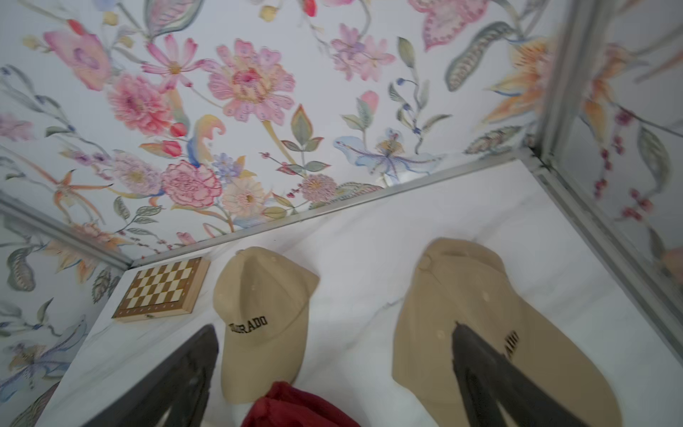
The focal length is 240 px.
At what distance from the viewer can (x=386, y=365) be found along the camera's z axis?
339 millimetres

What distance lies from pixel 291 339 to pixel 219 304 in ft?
0.446

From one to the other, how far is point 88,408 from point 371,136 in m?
0.787

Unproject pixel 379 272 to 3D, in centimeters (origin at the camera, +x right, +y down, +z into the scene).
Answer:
(8.1, 11.2, 42.4)

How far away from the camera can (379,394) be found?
32.3 centimetres

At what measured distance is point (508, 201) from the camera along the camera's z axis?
41.4 centimetres

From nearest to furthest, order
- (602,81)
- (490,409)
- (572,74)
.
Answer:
(490,409) < (602,81) < (572,74)

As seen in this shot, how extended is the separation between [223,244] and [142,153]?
0.868 feet

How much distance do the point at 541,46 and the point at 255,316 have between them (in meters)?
0.609

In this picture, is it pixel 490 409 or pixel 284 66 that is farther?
pixel 284 66

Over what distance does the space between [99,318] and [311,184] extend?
0.697 metres

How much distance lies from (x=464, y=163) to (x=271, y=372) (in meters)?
0.534

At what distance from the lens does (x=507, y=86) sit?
1.360 feet

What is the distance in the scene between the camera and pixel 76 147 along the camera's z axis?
49.8cm

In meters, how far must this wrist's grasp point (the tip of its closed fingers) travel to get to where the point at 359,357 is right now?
0.311

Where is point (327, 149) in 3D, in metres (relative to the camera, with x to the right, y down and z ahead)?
(-0.014, -0.110, 0.507)

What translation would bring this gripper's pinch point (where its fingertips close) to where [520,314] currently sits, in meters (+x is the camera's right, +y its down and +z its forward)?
(0.219, 0.070, 0.185)

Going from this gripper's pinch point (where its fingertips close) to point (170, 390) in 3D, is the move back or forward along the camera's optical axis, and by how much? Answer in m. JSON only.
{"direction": "back", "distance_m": 0.025}

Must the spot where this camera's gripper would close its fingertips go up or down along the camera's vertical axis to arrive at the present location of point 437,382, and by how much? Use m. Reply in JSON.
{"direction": "down", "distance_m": 0.141}

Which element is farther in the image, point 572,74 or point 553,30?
point 572,74

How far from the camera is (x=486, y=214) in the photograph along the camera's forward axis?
41.6cm

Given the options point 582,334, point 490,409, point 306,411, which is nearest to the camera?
point 490,409

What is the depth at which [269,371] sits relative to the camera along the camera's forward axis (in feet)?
1.270

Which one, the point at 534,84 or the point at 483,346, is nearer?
the point at 483,346

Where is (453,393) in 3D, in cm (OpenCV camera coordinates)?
(13.6, 20.0, 27.1)

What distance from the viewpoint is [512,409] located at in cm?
6.6

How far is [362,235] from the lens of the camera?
1.601 ft
